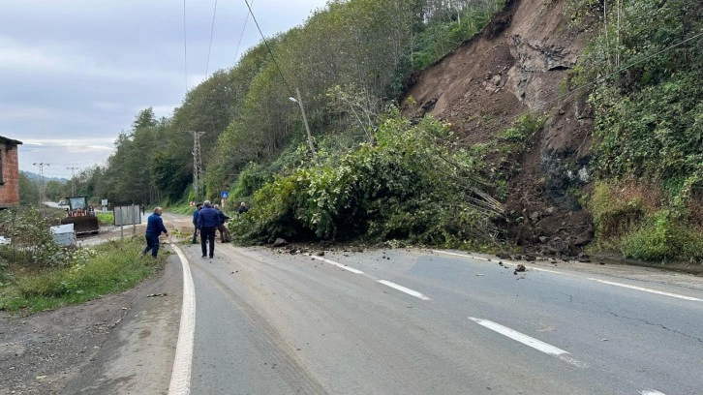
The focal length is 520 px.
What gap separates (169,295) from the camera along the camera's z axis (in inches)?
346

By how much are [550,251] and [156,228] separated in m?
10.4

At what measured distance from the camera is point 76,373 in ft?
16.3

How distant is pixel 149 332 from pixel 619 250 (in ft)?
32.0

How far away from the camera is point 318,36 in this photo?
3897cm

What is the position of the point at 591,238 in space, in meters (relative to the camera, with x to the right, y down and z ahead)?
(5.77, 0.99, 12.52)

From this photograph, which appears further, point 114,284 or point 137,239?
point 137,239

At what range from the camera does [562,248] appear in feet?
40.1

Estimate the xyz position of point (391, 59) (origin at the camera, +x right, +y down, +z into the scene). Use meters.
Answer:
(2.72, -9.34, 35.22)

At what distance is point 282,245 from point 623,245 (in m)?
9.85

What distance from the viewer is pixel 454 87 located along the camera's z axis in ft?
92.8

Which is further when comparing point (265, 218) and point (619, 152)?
point (265, 218)

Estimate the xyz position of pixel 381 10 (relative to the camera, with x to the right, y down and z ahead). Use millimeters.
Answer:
(1907, -12100, 33594)

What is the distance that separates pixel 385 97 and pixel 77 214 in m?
27.2

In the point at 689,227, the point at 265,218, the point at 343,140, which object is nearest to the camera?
the point at 689,227

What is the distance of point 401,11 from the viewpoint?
1346 inches

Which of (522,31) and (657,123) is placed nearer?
(657,123)

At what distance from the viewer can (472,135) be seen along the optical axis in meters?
21.6

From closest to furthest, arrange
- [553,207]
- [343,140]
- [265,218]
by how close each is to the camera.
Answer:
[553,207] < [265,218] < [343,140]

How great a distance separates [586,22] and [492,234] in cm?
966

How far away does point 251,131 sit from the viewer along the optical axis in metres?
47.6

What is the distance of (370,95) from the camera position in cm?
3412

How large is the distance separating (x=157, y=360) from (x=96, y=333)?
1.92 m
